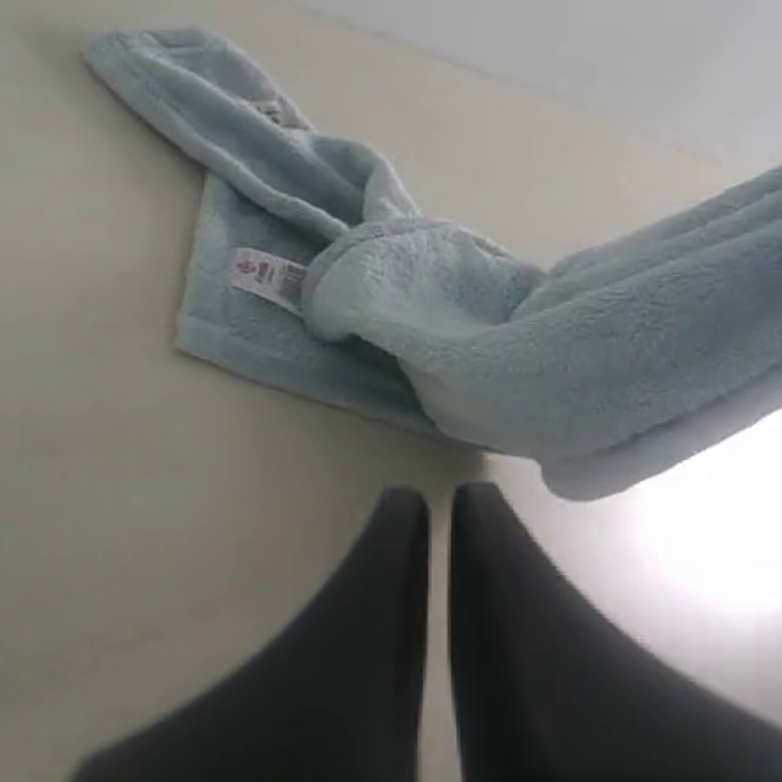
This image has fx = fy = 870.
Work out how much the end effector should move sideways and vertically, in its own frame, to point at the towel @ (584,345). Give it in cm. 6.3 cm to the right and 6.0 cm down
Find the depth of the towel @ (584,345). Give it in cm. 38.9 cm
